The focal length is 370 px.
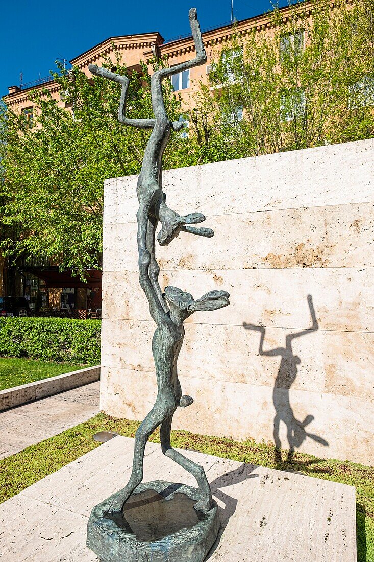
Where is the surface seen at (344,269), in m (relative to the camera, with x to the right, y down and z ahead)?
(2.13, -0.15, 5.04)

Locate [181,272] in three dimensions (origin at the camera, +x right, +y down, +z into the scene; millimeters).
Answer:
(-91, -137, 6051)

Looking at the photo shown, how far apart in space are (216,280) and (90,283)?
1190cm

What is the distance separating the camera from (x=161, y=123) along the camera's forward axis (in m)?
3.19

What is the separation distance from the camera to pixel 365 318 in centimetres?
490

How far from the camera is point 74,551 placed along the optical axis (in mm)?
2982

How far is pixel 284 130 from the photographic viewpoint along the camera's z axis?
11.4 meters

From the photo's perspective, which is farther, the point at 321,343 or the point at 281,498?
the point at 321,343

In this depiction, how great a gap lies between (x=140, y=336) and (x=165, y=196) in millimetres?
3567

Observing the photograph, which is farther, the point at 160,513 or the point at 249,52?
the point at 249,52

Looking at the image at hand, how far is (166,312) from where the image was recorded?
317 cm

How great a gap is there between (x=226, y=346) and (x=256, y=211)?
2.08 m

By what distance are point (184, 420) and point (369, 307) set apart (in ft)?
10.7

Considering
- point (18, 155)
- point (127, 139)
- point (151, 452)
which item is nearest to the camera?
point (151, 452)

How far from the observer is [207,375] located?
19.0 feet

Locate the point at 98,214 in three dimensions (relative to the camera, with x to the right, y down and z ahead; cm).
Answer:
(-298, -222, 1252)

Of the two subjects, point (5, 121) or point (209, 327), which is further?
point (5, 121)

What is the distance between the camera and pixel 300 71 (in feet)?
36.1

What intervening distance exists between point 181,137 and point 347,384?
11124 mm

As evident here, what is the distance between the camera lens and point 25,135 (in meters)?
15.2

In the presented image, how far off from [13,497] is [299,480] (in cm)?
297

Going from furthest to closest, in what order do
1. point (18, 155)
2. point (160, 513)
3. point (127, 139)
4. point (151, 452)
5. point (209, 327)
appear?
point (18, 155)
point (127, 139)
point (209, 327)
point (151, 452)
point (160, 513)

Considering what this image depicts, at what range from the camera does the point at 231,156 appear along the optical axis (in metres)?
11.3
